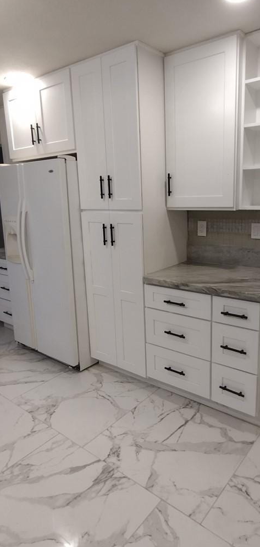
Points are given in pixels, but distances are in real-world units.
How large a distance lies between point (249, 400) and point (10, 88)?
9.94 feet

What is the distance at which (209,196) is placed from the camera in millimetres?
2175

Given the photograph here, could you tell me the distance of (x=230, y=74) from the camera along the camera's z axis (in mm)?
1903

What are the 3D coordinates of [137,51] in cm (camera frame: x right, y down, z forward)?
(4, -138, 195)

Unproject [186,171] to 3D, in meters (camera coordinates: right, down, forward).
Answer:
(0.39, -0.71, 2.24)

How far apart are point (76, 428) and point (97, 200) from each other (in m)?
1.52

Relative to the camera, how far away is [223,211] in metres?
2.51

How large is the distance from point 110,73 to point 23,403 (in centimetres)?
237

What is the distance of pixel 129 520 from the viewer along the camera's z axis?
63.1 inches

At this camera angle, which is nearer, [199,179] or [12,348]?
[199,179]

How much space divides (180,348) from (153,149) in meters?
1.37

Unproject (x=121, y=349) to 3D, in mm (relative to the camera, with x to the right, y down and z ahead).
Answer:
(-65, 577, 2643)

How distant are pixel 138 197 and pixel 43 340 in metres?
1.58

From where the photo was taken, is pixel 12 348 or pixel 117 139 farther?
pixel 12 348

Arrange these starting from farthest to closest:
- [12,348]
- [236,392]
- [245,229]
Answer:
1. [12,348]
2. [245,229]
3. [236,392]

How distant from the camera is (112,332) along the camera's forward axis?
266cm

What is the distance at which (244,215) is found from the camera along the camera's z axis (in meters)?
2.41

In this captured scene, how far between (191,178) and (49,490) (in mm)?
1974

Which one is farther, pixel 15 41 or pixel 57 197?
pixel 57 197

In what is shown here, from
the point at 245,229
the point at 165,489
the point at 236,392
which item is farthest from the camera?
the point at 245,229

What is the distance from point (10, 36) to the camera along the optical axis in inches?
72.4

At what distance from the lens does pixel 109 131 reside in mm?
2205

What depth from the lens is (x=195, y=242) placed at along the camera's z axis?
2.71 meters
